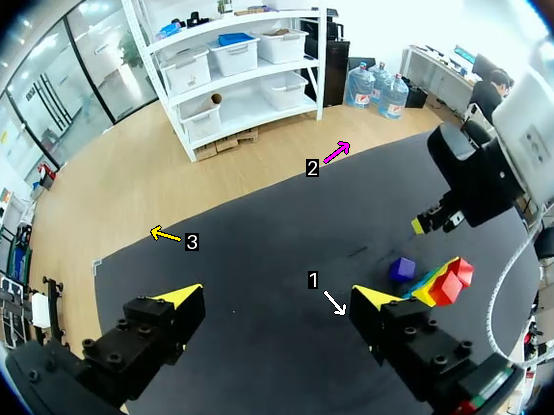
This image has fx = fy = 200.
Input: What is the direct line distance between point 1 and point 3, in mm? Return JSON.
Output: {"value_mm": 1266}
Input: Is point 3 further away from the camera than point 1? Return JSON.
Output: {"value": true}
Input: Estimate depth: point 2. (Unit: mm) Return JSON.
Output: {"value_mm": 1415}
